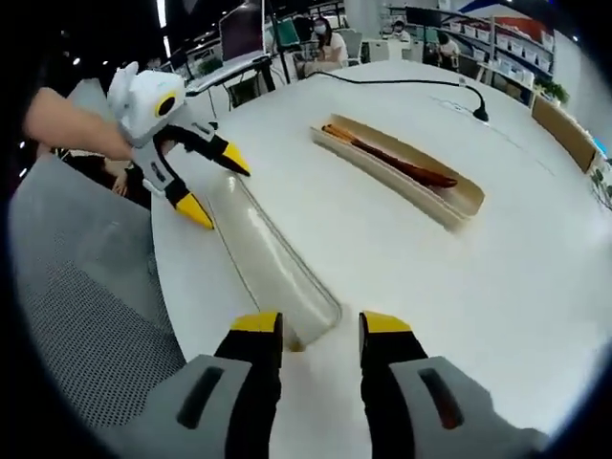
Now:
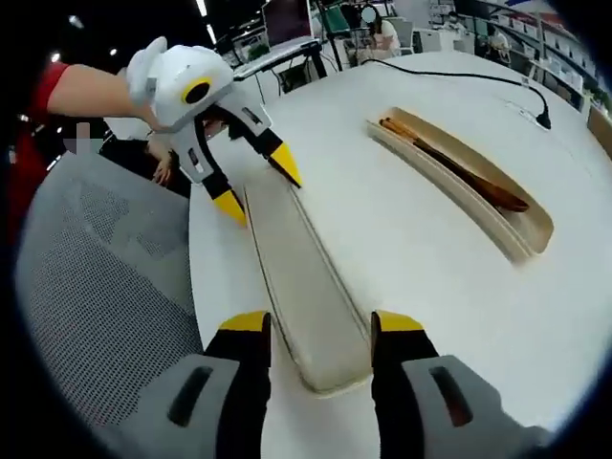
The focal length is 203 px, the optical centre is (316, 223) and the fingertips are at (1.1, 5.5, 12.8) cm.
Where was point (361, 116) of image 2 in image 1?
[306, 124]
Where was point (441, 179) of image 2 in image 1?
[378, 171]
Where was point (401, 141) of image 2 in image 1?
[341, 142]
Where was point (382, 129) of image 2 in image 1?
[325, 134]
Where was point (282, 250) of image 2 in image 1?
[246, 244]
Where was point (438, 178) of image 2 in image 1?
[375, 170]
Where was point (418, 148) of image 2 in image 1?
[356, 147]
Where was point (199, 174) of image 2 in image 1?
[161, 182]
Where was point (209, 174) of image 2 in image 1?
[171, 182]
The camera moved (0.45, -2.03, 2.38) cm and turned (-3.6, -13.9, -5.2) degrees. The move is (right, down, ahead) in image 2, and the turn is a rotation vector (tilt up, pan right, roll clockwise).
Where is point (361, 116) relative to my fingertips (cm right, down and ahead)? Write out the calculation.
Match in image 1: (306, 124)
Lens distortion: too large to triangulate
Estimated depth ≈ 27.1 cm
Right of the camera ≈ 6.8 cm
Down from the camera ≈ -16.2 cm
From the fingertips = (right, down, depth) − fingertips = (6.8, -16.2, 27.1) − (1.1, 5.5, 12.8) = (5.7, -21.7, 14.3) cm
If I closed now, would that point be between the fingertips? no
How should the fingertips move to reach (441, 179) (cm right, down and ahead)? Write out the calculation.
Match in image 1: (378, 171)
Lens distortion: too large to triangulate
Estimated depth ≈ 15.5 cm
Right of the camera ≈ 11.2 cm
Down from the camera ≈ -3.9 cm
From the fingertips = (right, down, depth) − fingertips = (11.2, -3.9, 15.5) − (1.1, 5.5, 12.8) = (10.1, -9.4, 2.7) cm
If I closed now, would that point be between the fingertips? no
